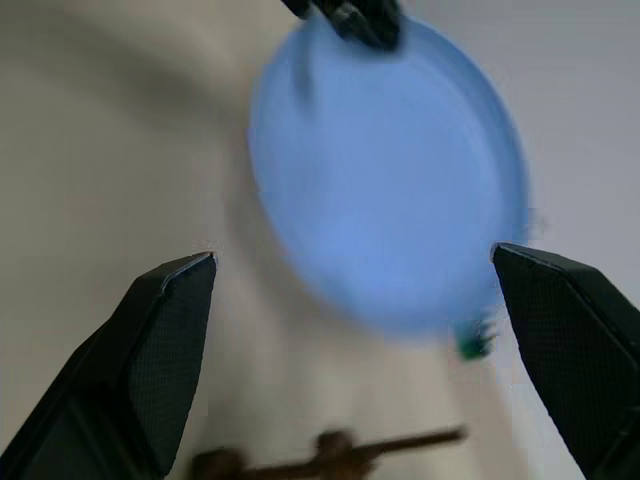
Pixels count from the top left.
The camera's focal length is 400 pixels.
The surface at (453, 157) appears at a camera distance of 25.9 centimeters.
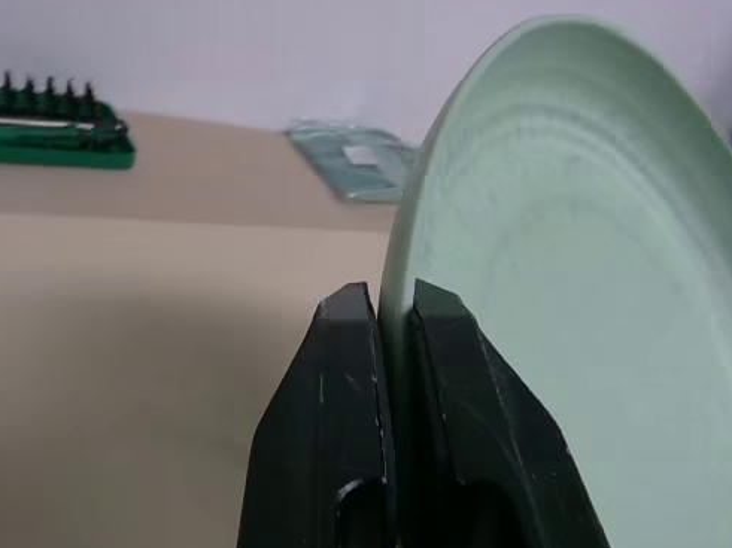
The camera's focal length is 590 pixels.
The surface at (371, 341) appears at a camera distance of 7.5 centimeters.
